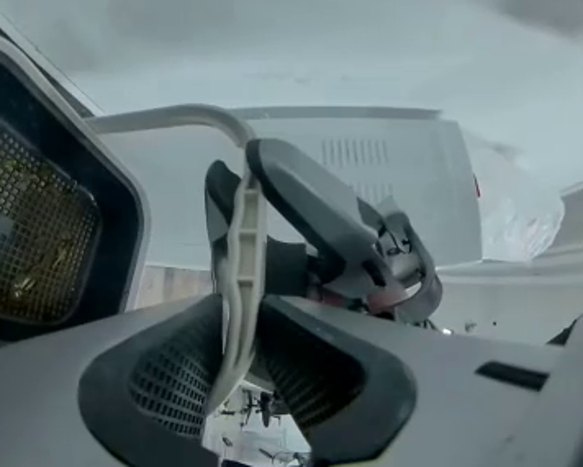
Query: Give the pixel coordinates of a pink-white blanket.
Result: Can't see any pink-white blanket
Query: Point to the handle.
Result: x=238, y=253
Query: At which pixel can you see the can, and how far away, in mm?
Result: No can visible
